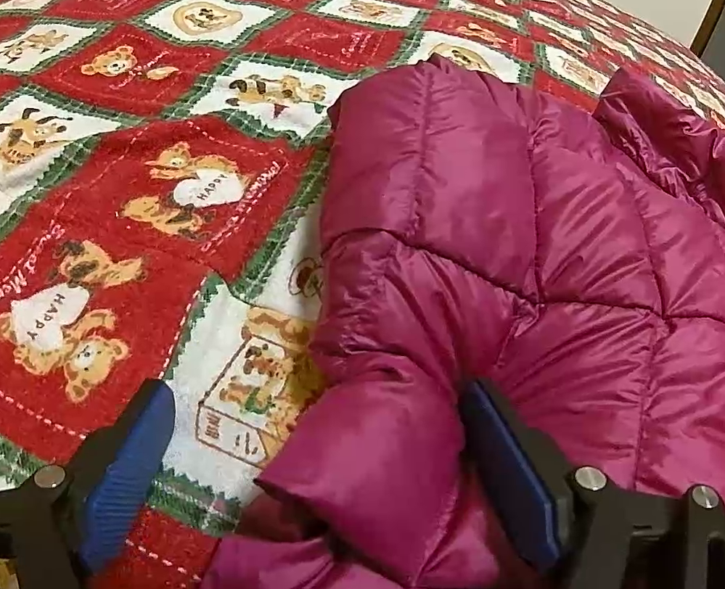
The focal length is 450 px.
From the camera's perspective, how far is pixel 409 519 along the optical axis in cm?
8.5

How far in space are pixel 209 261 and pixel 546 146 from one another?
0.136 meters

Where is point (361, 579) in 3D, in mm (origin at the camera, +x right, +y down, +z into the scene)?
(1, 57, 77)

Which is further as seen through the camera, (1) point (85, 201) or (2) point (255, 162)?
(2) point (255, 162)

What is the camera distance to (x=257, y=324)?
0.431 ft

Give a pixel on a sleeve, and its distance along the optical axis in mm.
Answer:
(371,462), 84 mm

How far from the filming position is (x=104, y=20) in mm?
238

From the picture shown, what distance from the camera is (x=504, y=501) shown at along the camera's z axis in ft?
0.277

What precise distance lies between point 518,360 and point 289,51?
0.229 metres

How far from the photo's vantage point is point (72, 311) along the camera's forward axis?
0.388 feet

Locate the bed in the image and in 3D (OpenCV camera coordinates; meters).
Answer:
(37,215), at (-0.121, -0.028, 0.134)

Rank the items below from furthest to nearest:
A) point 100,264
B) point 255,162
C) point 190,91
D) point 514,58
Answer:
1. point 514,58
2. point 190,91
3. point 255,162
4. point 100,264

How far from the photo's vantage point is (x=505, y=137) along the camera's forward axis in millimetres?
153

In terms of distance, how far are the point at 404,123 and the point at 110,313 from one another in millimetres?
114

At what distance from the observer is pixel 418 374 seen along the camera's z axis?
0.342 feet

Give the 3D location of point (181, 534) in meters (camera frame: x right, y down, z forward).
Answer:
(-0.042, 0.059, 0.091)

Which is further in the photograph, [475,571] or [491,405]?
[491,405]

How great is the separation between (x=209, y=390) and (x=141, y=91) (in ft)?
0.586

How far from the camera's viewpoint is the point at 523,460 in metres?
0.081
